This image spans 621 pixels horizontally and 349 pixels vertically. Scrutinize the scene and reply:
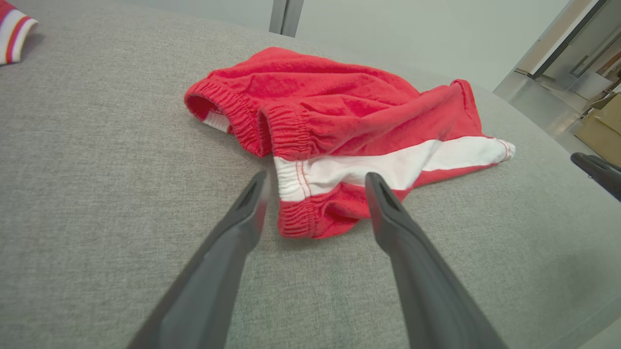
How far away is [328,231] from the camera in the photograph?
0.139m

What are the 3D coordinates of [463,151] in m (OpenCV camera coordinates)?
(0.158, -0.015, 0.242)

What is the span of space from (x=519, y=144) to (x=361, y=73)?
33.1 cm

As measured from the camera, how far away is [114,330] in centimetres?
9.8

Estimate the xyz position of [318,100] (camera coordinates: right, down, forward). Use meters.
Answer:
(0.004, -0.043, 0.153)

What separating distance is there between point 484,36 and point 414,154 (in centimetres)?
95.5

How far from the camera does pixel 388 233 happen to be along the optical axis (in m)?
0.079

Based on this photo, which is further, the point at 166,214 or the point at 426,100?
the point at 426,100

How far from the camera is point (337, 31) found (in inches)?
27.26

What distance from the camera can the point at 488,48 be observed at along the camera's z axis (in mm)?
861

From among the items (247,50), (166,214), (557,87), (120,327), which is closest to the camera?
(120,327)

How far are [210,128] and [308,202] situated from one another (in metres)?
0.108

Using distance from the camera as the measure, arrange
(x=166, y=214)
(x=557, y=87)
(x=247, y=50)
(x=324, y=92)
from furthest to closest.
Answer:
(x=557, y=87)
(x=247, y=50)
(x=324, y=92)
(x=166, y=214)

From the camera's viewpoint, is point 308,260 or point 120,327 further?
point 308,260

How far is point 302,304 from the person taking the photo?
0.422 feet

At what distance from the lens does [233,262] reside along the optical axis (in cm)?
7.0

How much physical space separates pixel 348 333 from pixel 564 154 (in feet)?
1.842

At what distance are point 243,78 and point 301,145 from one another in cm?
8.1

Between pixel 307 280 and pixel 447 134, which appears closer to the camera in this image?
pixel 307 280

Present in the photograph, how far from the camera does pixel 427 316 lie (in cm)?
5.6

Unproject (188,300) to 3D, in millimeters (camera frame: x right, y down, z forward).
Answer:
(-30, 33, 56)

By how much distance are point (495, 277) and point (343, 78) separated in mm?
204

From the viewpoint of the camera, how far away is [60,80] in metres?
0.166
